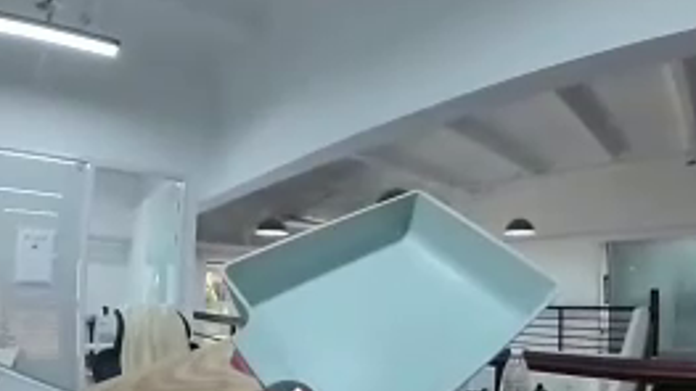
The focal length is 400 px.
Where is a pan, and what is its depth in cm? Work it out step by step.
Location: (385, 305)
Edges: (314, 230), (456, 387)
Apparent size = sqrt((456 - 314)^2 + (387 - 230)^2) = 212 px
True size: about 15.7 cm
Distance from the camera = focal length * true size / apparent size = 400 * 15.7 / 212 = 29.6 cm
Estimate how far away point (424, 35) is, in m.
1.959
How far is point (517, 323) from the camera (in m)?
0.297
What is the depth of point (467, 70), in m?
1.735
